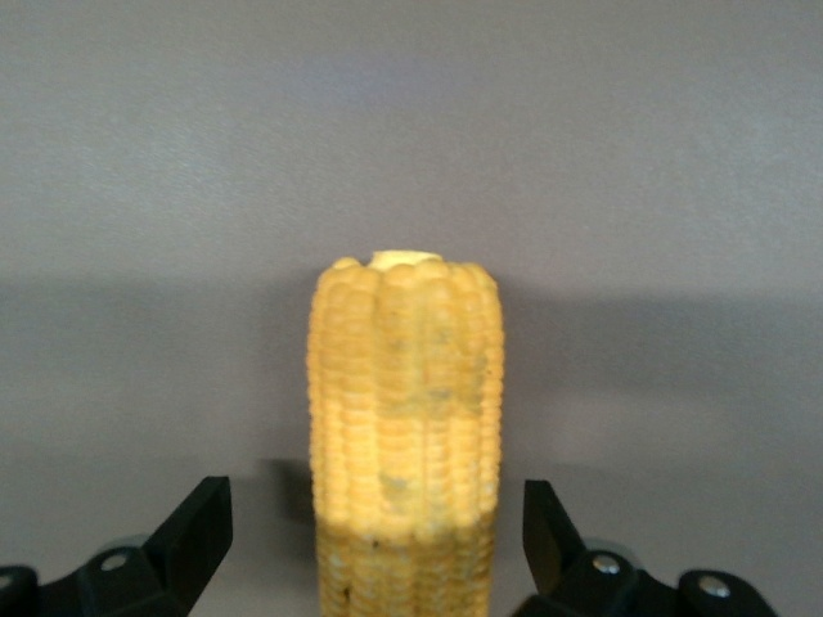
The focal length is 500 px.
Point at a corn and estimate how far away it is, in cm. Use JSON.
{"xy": [404, 360], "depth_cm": 11.2}
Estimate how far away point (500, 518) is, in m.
0.163
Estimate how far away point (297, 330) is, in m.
0.157
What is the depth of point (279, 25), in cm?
14.6
